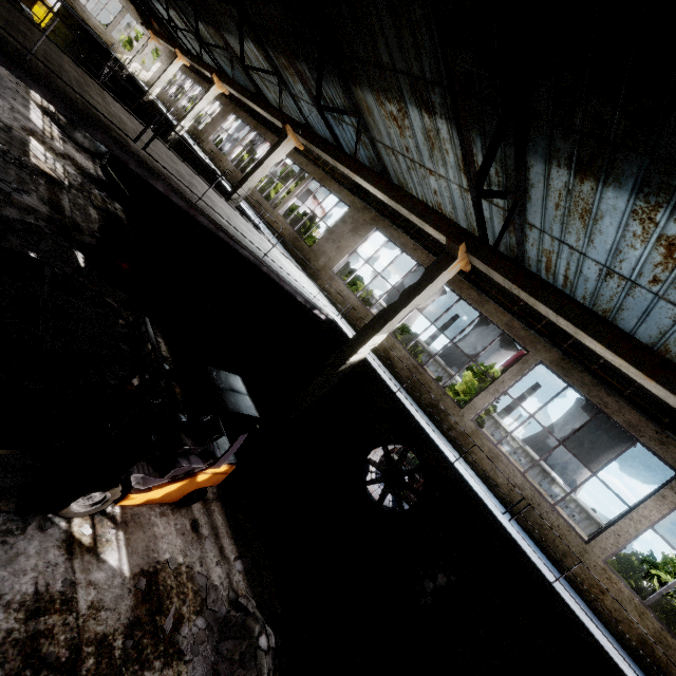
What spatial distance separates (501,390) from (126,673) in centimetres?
965

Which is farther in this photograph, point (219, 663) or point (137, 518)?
point (137, 518)

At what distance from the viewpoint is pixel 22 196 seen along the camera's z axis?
974 centimetres

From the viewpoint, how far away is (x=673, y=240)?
5.78 metres

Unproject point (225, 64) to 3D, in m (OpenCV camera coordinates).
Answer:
(-8.14, -19.77, 24.47)

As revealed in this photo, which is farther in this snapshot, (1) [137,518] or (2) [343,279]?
(2) [343,279]

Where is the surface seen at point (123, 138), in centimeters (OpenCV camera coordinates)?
(-333, -308, 523)

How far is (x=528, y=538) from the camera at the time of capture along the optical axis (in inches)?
326

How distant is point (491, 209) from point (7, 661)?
12.2 metres

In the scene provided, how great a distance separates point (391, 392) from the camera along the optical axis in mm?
8875

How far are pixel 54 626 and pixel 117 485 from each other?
155 centimetres

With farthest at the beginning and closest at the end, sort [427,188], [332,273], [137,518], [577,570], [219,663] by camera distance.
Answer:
[332,273], [427,188], [577,570], [137,518], [219,663]

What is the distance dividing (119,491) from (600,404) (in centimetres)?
1062

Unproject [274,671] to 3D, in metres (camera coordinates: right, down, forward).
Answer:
(-1.02, 5.31, 5.39)

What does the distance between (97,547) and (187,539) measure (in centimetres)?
150

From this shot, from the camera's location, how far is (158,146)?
7.92m

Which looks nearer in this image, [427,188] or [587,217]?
[587,217]

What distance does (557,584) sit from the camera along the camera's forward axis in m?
6.47

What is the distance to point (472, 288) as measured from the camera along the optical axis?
11.3 metres

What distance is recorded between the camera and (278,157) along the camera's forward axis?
14.6m

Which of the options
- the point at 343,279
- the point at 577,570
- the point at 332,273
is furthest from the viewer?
the point at 343,279

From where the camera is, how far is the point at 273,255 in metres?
10.1

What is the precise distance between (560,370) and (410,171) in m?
8.35
